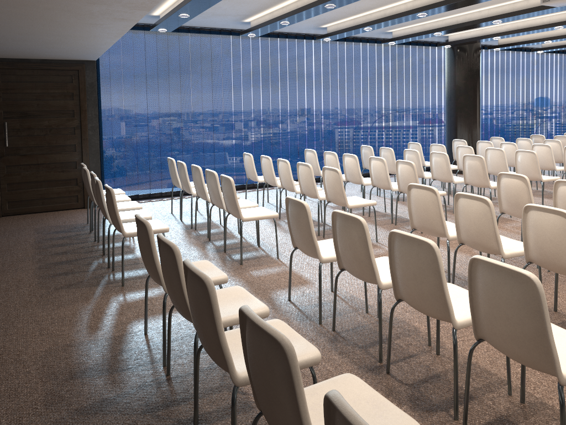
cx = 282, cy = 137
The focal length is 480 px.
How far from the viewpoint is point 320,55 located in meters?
10.3

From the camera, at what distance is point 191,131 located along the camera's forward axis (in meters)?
9.10

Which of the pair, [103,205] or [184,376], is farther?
[103,205]

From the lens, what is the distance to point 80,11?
4224mm

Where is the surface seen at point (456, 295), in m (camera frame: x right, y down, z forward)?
(1.02, 0.92, 2.84)

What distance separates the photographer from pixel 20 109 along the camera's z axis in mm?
7598

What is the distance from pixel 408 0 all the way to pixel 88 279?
18.5 feet

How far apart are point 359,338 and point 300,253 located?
203cm

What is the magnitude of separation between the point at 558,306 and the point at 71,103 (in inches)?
285

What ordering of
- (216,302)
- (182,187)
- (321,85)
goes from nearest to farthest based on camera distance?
(216,302)
(182,187)
(321,85)

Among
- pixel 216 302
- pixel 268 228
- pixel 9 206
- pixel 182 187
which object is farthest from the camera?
pixel 9 206

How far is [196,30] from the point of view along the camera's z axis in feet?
29.7

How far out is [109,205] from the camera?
14.7 feet

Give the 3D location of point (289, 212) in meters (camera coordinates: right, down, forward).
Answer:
(0.05, 0.58, 3.75)

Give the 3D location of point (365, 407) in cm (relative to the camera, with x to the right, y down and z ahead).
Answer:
(30, 100, 180)

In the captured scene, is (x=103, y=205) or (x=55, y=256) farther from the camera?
(x=55, y=256)

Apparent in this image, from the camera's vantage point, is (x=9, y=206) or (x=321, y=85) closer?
(x=9, y=206)

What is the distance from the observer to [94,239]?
6.08 metres

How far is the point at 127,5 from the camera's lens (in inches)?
158

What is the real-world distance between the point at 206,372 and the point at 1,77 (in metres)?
6.45

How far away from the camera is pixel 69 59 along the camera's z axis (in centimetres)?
783

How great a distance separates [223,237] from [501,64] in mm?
9941

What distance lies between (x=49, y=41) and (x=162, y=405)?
4.72m
